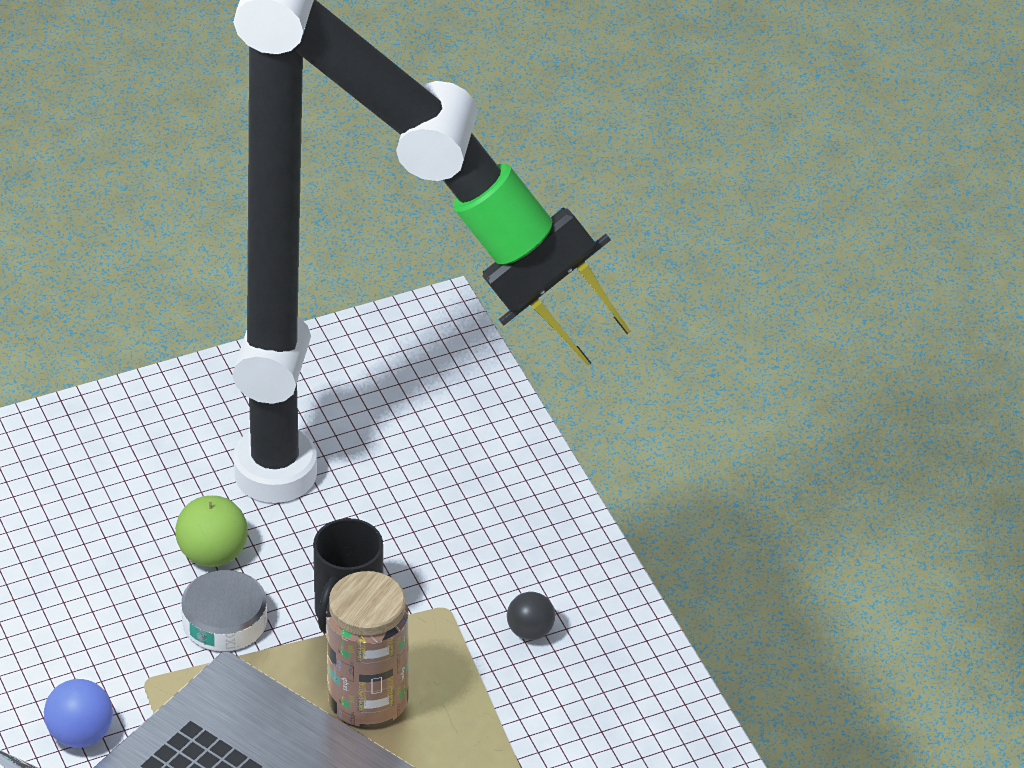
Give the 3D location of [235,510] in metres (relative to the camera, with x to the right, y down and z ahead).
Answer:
(-0.279, 0.127, 4.063)

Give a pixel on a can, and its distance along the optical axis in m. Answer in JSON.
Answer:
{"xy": [224, 610], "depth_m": 4.000}

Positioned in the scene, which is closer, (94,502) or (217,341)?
(94,502)

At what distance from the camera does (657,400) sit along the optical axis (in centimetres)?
538.2

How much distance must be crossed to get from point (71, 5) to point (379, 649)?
229.4 cm

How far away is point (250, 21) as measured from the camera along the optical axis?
370.3 centimetres

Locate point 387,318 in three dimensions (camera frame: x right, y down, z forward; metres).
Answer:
(-0.134, -0.071, 4.348)

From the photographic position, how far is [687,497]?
17.247 feet

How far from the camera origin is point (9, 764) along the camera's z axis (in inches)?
144.31

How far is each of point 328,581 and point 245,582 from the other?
0.346 feet

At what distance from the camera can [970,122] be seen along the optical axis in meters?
5.791

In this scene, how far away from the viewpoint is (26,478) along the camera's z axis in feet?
13.681

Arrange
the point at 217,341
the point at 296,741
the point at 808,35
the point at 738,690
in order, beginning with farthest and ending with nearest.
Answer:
the point at 808,35
the point at 217,341
the point at 738,690
the point at 296,741

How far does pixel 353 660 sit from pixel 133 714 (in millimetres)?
241

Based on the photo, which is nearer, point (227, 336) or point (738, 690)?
point (738, 690)

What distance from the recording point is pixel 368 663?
12.684 feet

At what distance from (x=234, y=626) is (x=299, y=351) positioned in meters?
0.285

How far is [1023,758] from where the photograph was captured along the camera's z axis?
4.956 metres
